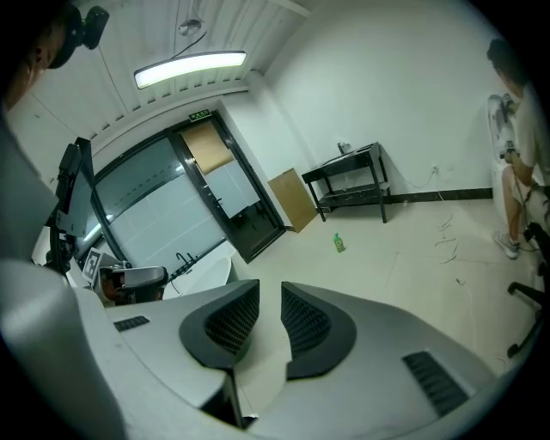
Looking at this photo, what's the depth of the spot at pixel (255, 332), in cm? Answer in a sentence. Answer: Along the camera's viewing axis, the spot at pixel (255, 332) is 92.6 centimetres out.
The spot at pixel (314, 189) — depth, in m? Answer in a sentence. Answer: Relative to the camera, the spot at pixel (314, 189) sits at a depth of 2.133 metres.
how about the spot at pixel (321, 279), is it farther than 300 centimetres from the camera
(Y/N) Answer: N.
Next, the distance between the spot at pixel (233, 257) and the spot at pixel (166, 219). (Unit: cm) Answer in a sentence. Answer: The straight-line distance between the spot at pixel (233, 257) and the spot at pixel (166, 219) is 122.9 centimetres.
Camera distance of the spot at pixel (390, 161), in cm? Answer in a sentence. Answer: From where the picture was taken, the spot at pixel (390, 161) is about 116.0 centimetres away.
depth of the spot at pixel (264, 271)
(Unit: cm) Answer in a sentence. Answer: The estimated depth of the spot at pixel (264, 271) from the camera is 170.1 centimetres.
